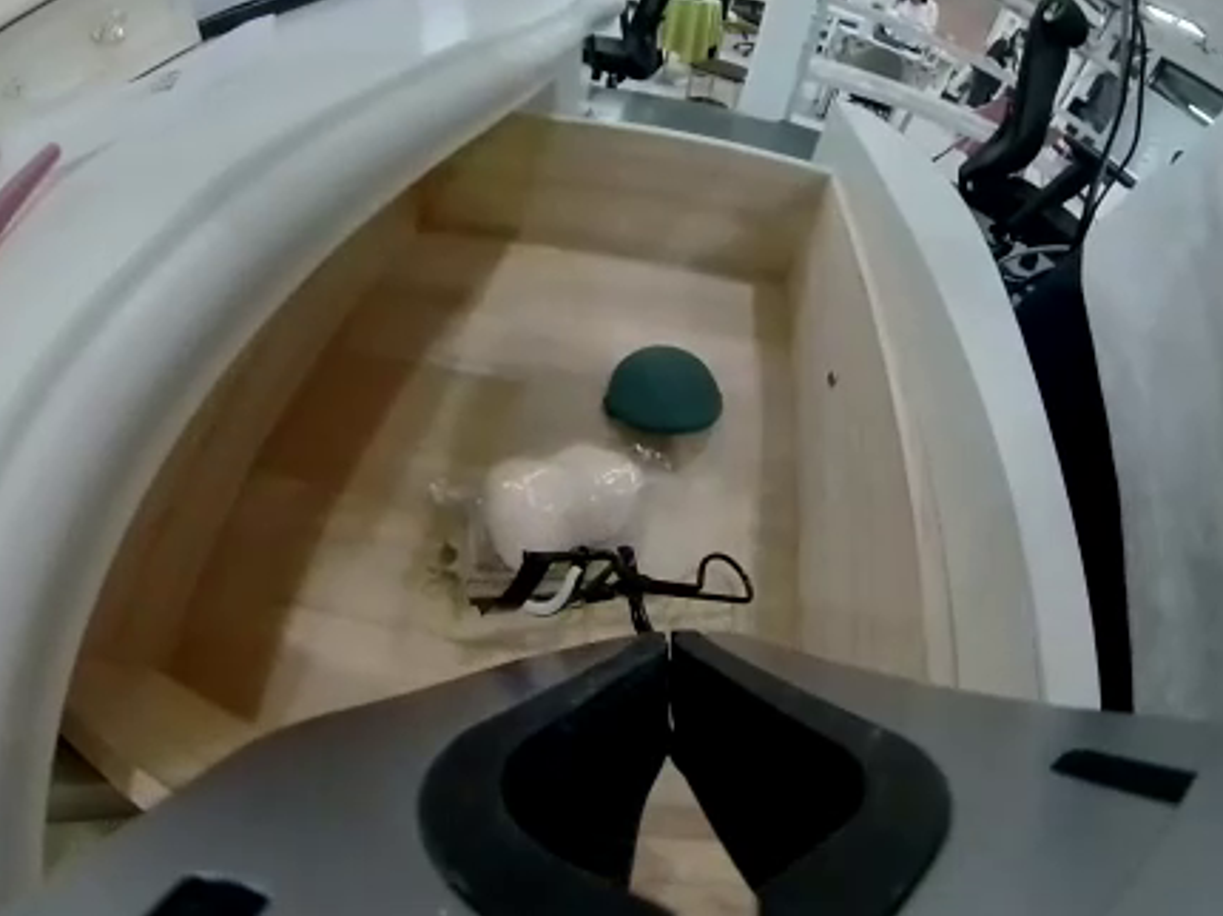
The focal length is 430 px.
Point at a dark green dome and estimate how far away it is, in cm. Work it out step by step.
Pixel: (666, 391)
Edges: (604, 392), (721, 392)
Size in pixels = 721 - 604 = 117 px
True size ~ 5.7 cm
Distance from the camera = focal length * true size / size in pixels = 430 * 5.7 / 117 = 20.9 cm
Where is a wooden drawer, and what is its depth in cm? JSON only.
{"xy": [874, 428], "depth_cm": 14.2}
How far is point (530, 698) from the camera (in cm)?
7.0
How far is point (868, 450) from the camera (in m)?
0.143
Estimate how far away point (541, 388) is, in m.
0.207
